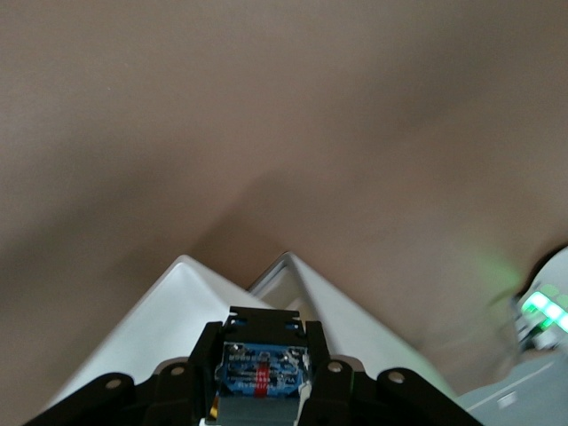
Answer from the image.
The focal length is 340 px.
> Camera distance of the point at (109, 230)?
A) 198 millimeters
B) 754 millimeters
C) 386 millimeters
C)
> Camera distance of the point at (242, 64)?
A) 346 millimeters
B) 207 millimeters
A)
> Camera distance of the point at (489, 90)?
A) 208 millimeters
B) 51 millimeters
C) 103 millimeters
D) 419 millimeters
D)
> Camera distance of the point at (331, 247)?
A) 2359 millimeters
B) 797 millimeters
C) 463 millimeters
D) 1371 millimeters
C)
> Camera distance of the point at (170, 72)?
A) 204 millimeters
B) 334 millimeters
B)
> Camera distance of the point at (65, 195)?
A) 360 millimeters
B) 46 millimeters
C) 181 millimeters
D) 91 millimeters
A)
